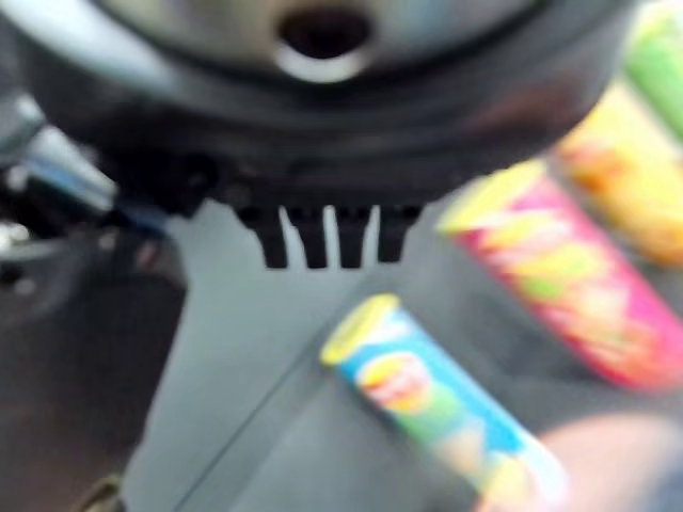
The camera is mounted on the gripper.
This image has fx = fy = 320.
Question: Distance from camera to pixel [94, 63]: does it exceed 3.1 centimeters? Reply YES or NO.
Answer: YES

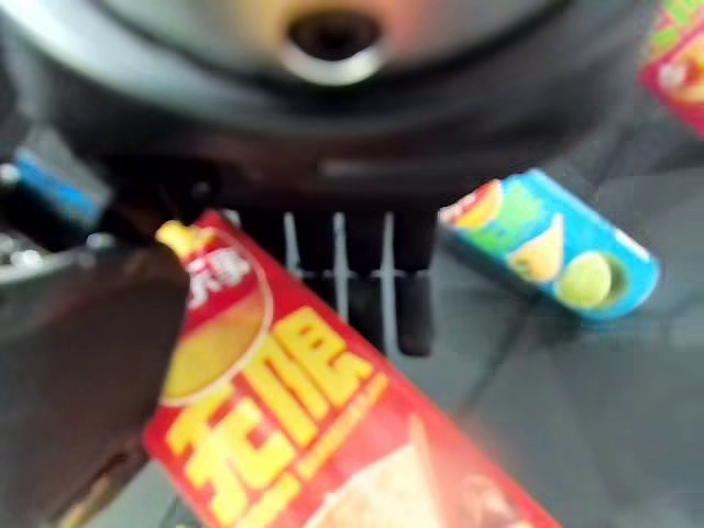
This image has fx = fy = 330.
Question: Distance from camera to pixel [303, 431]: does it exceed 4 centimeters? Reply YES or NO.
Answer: YES

